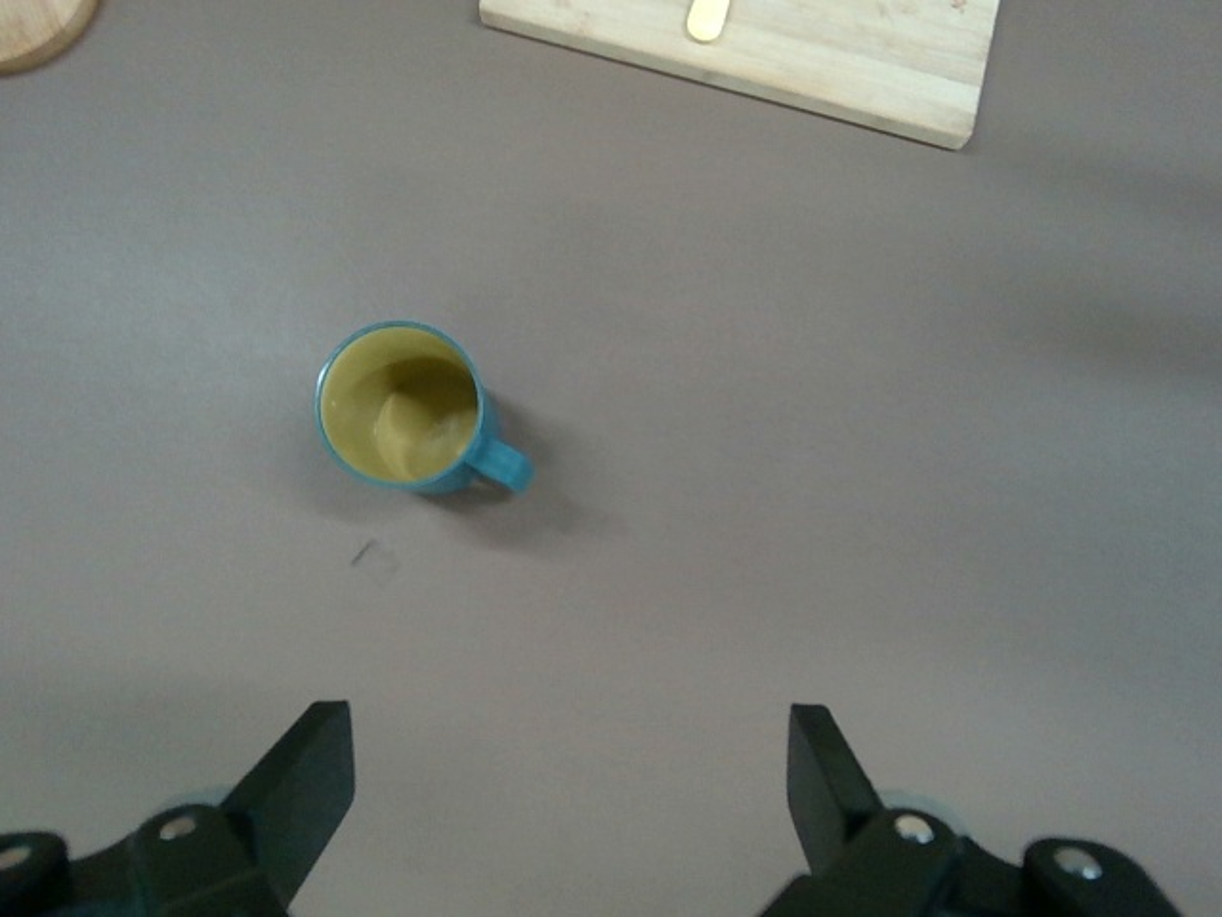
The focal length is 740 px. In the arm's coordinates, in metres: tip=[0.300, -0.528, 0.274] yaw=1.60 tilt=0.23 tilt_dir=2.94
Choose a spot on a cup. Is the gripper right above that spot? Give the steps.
Cup: pixel (401, 405)
Going straight down, the gripper lands at: (577, 633)
Gap right in the picture ≈ -0.105 m
Gap up in the picture ≈ 0.138 m
Picture right, in the arm's axes = (cos(yaw), sin(yaw)) = (cos(1.60), sin(1.60)) = (-0.029, 1.000)
Picture up, in the arm's axes = (-sin(yaw), cos(yaw)) = (-1.000, -0.029)
Move = gap right × picture right + gap up × picture up = -0.105 × (-0.029, 1.000) + 0.138 × (-1.000, -0.029) = (-0.135, -0.109) m
Target = tip + move = (0.300, -0.528) + (-0.135, -0.109) = (0.165, -0.637) m
Distance to move = √((-0.135)² + (-0.109)²) = 0.174 m
Lined up (within 0.02 m)? 0.174 ≥ 0.02, so no
